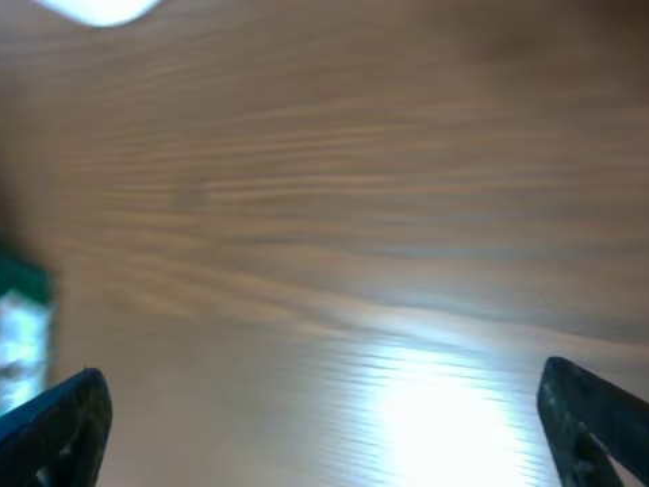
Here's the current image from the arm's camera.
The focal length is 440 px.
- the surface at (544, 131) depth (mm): 188
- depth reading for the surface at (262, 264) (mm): 265
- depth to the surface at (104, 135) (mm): 317
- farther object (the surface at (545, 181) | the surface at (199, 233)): surface at (199, 233)
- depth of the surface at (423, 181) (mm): 214
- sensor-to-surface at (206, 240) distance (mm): 283
